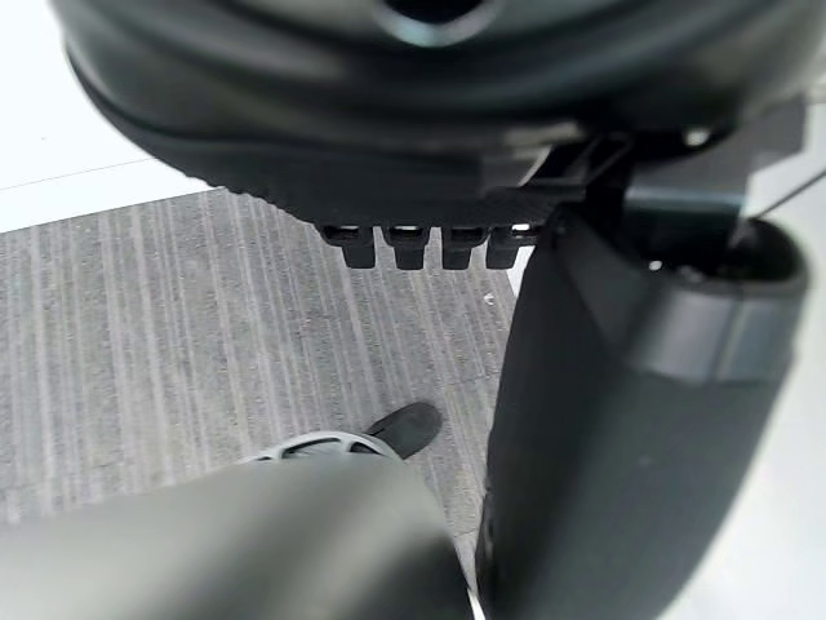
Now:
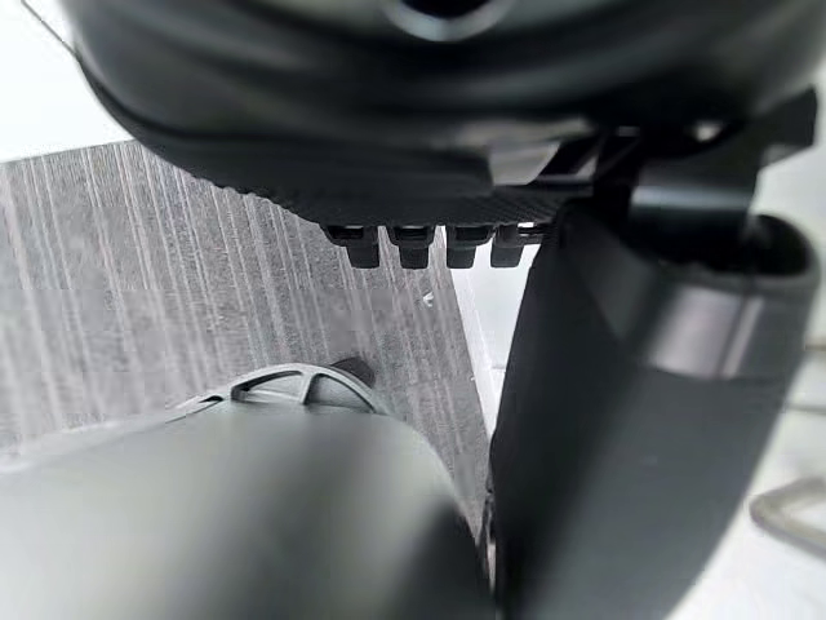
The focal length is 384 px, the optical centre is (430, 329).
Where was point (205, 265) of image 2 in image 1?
[296, 278]
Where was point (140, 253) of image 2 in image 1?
[242, 271]
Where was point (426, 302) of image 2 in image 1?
[487, 301]
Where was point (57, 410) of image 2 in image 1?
[161, 407]
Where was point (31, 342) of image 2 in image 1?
[144, 348]
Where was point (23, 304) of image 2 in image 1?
[141, 315]
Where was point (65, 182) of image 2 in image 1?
[184, 218]
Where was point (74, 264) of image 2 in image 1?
[187, 281]
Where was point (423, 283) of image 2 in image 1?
[484, 284]
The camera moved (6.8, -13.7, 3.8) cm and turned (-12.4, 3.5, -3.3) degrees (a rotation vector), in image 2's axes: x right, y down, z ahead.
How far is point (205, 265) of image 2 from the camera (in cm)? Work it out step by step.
Match in image 1: (296, 278)
Lens distortion: small
Corrected for the turn = (296, 278) rotated by (12.4, -3.5, 3.3) degrees = (266, 178)
Shift in y = 178 − 265 = -87 px
Pixels from centre = 178 − 329 = -151 px
Depth = (focal length × move down − pixels from centre × move ahead) ÷ shift = (384 × (-13.7) − (-151) × 3.8) ÷ (-87) = (-5260.8 − (-573.8)) ÷ (-87) = -4687 ÷ (-87) = 53.9 cm
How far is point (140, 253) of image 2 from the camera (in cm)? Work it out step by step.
Match in image 1: (242, 271)
Lens distortion: small
Corrected for the turn = (242, 271) rotated by (12.4, -3.5, 3.3) degrees = (205, 165)
Shift in y = 165 − 253 = -88 px
Pixels from centre = 165 − 329 = -164 px
Depth = (focal length × move down − pixels from centre × move ahead) ÷ shift = (384 × (-13.7) − (-164) × 3.8) ÷ (-88) = (-5260.8 − (-623.2)) ÷ (-88) = -4637.6 ÷ (-88) = 52.7 cm
